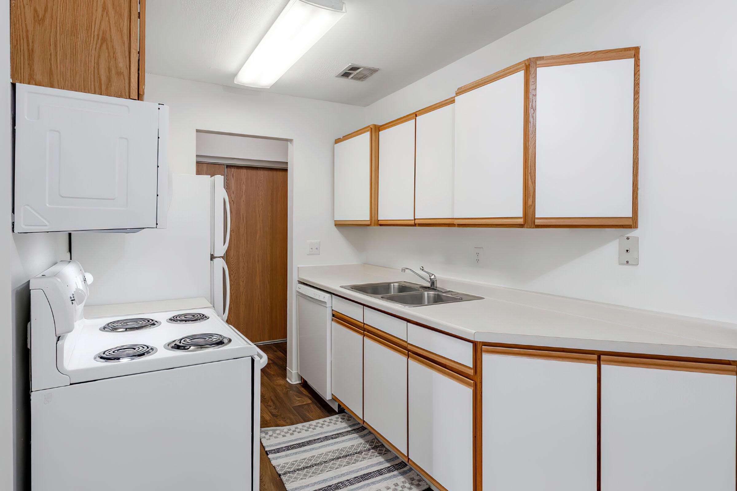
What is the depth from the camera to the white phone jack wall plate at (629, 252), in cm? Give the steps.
Edges: (628, 236), (629, 265)
Actual size across the line of sight ≈ 13.0 cm
Apparent size = √((629 − 628)² + (265 − 236)²) = 29 px
Focal length ≈ 410 px
Distance = focal length × actual size ÷ apparent size = 410 × 13.0 ÷ 29 = 183.8 cm
